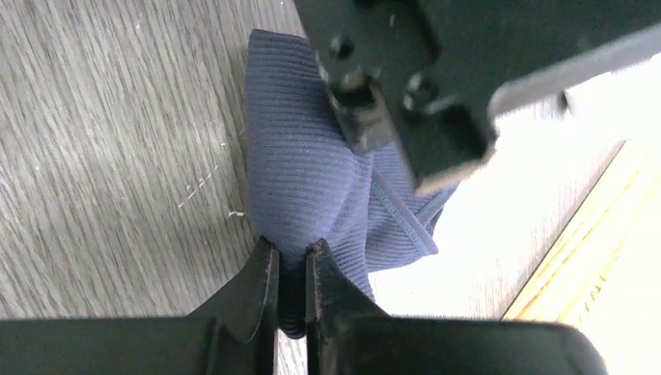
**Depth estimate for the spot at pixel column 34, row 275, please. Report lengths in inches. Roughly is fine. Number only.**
4

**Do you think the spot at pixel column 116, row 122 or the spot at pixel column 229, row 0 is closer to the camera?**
spot at pixel column 116, row 122

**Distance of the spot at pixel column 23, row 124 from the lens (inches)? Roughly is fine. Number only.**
4

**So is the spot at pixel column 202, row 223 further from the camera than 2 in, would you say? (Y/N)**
Y.

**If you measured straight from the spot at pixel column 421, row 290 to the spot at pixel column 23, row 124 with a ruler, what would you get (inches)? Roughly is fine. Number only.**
8

